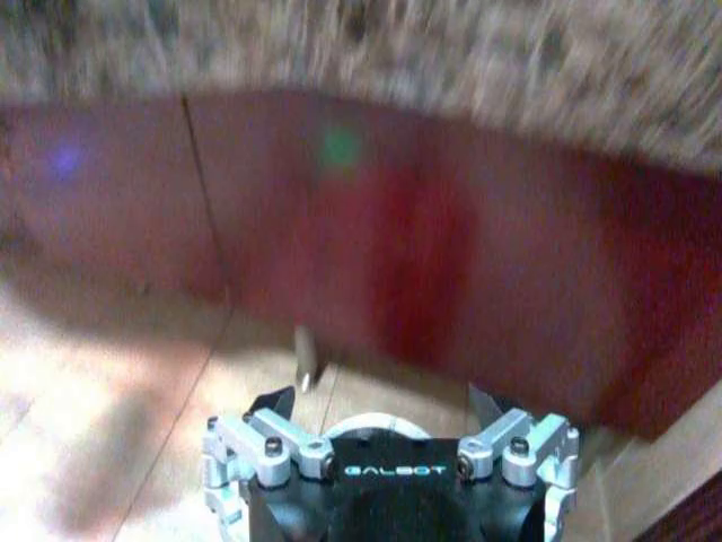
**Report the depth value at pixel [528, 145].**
That's 381 mm.

